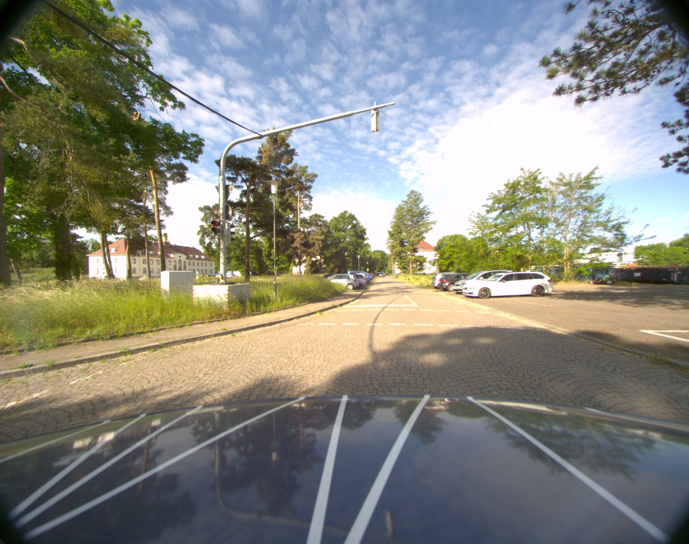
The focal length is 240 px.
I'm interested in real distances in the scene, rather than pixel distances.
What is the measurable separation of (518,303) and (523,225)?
46.6 feet

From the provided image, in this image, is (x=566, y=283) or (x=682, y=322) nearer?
(x=682, y=322)

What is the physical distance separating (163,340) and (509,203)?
2636 centimetres

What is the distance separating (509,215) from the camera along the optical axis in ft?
72.7

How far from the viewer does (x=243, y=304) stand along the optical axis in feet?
29.4

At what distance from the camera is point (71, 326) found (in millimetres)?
5735

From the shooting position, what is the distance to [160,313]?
719 centimetres

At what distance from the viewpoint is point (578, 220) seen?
2355cm

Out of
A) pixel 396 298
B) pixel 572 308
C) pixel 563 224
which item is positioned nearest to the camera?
pixel 572 308

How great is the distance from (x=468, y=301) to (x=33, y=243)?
22889 mm

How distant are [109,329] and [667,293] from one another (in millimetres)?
24385

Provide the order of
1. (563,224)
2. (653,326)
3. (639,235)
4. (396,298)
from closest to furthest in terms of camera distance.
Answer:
(653,326)
(396,298)
(639,235)
(563,224)

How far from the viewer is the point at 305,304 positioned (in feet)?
38.8

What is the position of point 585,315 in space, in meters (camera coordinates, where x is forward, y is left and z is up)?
(8.45, -8.37, -1.43)

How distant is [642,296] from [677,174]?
307 inches

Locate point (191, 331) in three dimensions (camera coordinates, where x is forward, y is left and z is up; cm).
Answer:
(697, 445, -165)

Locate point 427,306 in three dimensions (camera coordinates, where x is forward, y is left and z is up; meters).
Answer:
(11.35, -3.85, -1.51)

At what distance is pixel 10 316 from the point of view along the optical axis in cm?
524

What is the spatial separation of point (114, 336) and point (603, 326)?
13122 mm

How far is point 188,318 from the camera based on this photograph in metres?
7.38

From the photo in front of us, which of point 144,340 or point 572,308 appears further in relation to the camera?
point 572,308

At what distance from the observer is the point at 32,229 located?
12.1m

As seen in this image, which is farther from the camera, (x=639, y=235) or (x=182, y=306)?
(x=639, y=235)
